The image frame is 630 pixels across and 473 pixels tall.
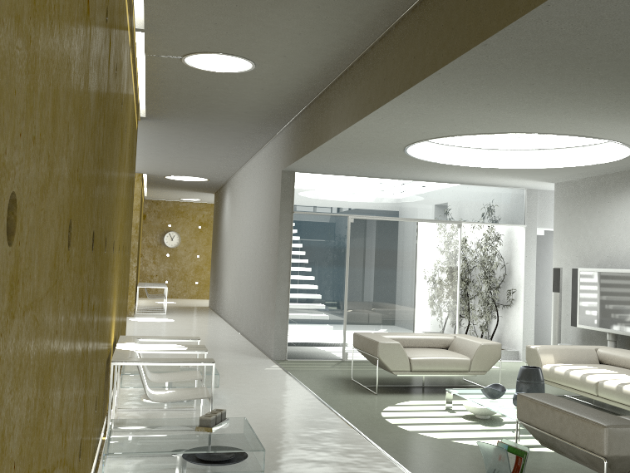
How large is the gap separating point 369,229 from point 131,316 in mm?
8177

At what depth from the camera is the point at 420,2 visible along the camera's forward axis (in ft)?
17.1

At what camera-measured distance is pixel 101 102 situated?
10.8ft

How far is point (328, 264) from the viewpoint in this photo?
422 inches

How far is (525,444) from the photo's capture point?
19.5 ft

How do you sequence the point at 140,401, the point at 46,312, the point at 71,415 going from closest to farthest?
the point at 46,312
the point at 71,415
the point at 140,401

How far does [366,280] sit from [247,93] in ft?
11.9

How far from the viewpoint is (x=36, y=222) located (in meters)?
1.60

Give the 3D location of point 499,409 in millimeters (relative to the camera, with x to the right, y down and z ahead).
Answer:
(1595, 1490, 6329)

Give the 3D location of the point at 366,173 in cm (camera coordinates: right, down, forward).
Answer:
(73, -90, 1048)

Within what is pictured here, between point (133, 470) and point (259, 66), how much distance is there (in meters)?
4.25

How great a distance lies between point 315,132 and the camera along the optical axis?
27.9 ft

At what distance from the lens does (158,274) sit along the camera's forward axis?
2496cm

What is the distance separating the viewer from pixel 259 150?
1278 cm

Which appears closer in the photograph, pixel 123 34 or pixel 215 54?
pixel 123 34

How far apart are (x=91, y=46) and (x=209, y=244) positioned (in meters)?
22.9

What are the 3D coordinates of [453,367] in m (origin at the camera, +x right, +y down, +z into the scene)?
(1.54, 1.46, 8.15)

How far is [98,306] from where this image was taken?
3910mm

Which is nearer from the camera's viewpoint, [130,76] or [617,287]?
[130,76]

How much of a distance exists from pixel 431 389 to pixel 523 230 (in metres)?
4.05

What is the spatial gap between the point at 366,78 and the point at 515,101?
4.82ft

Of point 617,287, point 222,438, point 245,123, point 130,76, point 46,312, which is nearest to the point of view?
point 46,312

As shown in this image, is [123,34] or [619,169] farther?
[619,169]
